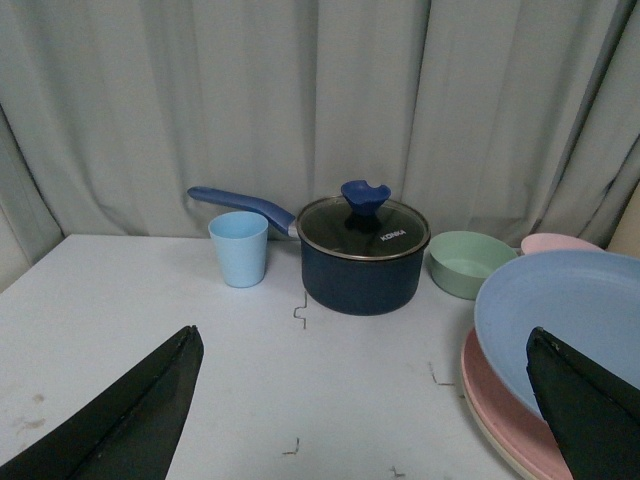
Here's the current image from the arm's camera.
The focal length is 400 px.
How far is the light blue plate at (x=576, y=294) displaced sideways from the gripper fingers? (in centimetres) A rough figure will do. Right 28 centimetres
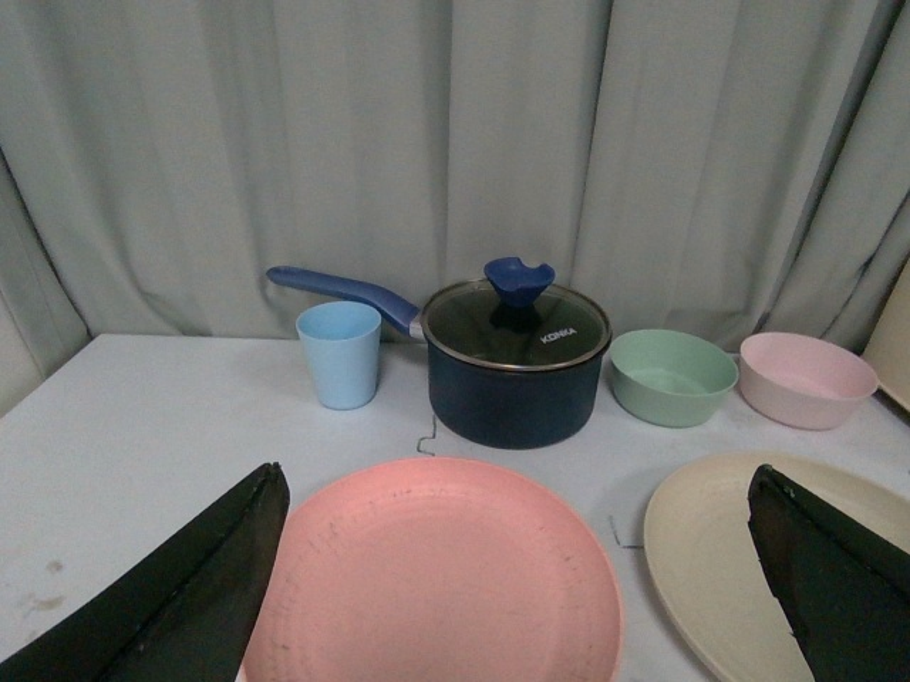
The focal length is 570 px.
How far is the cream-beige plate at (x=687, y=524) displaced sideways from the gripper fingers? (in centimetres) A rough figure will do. Right 16 centimetres
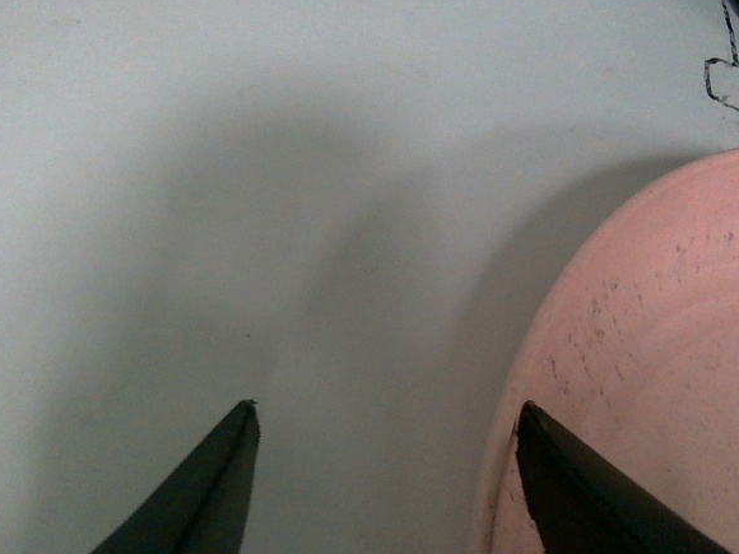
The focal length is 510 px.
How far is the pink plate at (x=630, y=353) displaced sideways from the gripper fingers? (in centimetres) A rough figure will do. Right 7 centimetres
